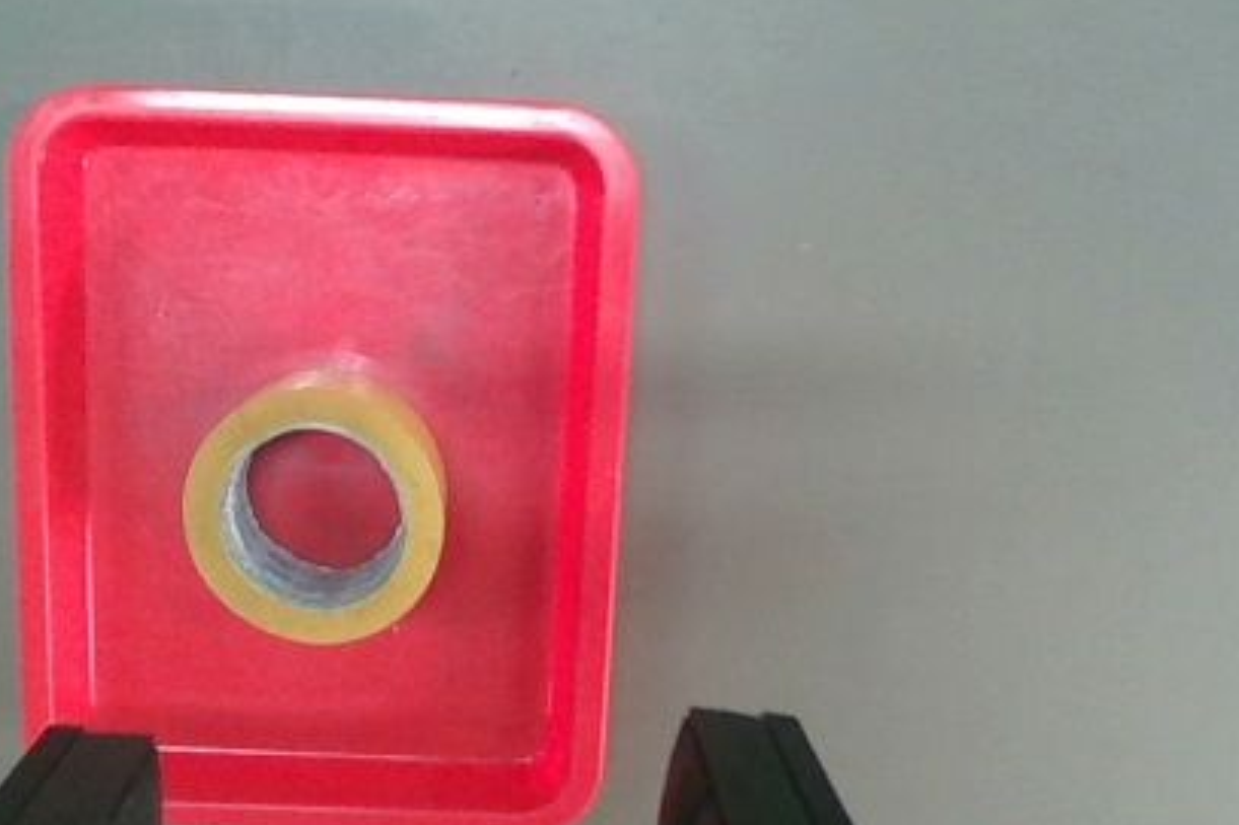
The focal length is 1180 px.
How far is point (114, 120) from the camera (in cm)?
49.4
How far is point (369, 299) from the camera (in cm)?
53.3
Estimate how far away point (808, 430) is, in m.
0.54
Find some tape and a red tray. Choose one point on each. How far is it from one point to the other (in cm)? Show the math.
Tape: at (299, 601), depth ≈ 51.1 cm
Red tray: at (214, 245), depth ≈ 52.7 cm
Offset in the image plane ≈ 16.1 cm
Depth offset = 52.7 - 51.1 = 1.6 cm
Total distance = √(offset in the image plane² + depth offset²) = √(16.1² + 1.6²) = 16.2 cm
